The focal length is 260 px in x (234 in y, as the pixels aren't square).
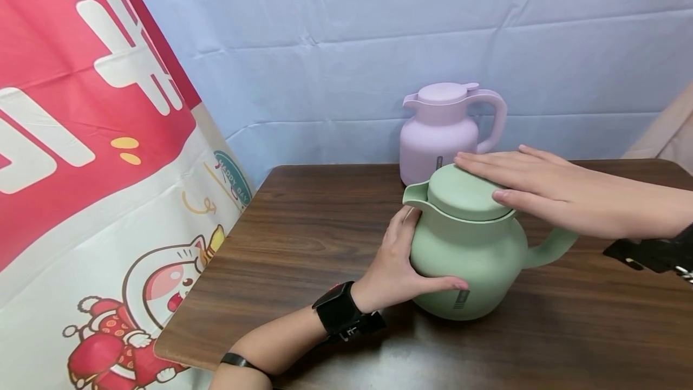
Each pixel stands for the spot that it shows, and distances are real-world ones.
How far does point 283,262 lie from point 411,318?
0.279 metres

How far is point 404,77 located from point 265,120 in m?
0.396

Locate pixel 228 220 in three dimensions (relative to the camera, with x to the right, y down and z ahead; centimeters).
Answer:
(-29.3, 7.5, 67.5)

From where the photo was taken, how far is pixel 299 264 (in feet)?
1.795

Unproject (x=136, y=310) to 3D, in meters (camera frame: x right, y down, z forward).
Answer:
(-0.387, 0.244, 0.490)

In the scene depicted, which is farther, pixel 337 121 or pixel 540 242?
pixel 337 121

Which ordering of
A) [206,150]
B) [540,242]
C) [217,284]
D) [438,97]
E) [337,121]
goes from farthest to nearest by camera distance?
[337,121], [206,150], [217,284], [438,97], [540,242]

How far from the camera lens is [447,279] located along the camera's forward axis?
29.4cm

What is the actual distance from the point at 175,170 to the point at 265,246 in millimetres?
259

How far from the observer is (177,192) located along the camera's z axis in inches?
20.00

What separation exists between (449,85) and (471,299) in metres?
0.411

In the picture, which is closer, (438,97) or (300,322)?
(300,322)

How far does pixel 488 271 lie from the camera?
298mm

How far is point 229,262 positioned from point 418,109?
55.0 centimetres

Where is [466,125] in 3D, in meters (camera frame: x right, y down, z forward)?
(0.246, -0.149, 0.504)

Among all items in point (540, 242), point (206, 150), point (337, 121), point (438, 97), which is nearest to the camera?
point (540, 242)

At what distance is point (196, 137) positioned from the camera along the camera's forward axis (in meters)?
0.570

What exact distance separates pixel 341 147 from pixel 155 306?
595mm

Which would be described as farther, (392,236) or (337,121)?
(337,121)

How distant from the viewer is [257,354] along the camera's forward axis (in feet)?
1.128

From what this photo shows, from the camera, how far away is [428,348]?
0.389m

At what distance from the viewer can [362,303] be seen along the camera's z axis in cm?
32.2

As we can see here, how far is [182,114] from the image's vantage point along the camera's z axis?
1.733 feet
